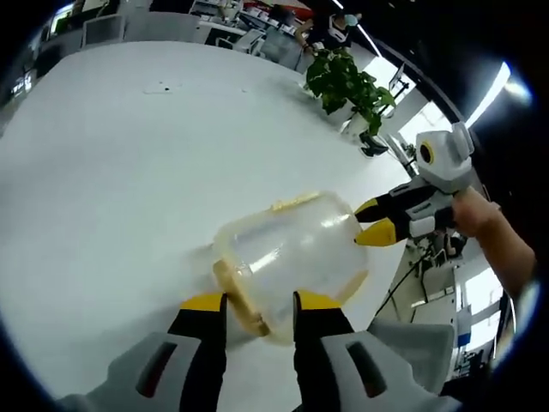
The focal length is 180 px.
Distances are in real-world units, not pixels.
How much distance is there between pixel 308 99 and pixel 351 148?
0.966 feet

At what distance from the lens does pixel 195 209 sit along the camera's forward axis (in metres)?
0.200

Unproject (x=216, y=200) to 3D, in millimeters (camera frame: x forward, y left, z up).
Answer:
(220, 65, 9)

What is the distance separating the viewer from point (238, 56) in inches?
25.43

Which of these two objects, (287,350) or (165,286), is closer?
(165,286)

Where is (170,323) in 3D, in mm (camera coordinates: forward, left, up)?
(126, 92, -108)

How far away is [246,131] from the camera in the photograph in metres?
0.323

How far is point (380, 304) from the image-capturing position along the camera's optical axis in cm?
28.1

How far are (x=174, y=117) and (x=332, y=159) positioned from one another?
15.14 inches

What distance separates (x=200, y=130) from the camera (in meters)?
0.266

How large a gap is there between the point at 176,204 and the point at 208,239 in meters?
0.055

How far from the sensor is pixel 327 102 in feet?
1.812

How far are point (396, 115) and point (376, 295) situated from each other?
570.1 centimetres

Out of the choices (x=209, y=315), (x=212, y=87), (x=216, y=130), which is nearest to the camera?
(x=209, y=315)

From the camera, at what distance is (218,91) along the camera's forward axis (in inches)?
14.21

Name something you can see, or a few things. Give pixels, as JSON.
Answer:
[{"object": "white table", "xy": [111, 172]}, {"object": "clear container", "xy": [292, 253]}]

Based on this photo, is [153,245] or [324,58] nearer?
[153,245]

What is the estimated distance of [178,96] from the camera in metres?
0.286
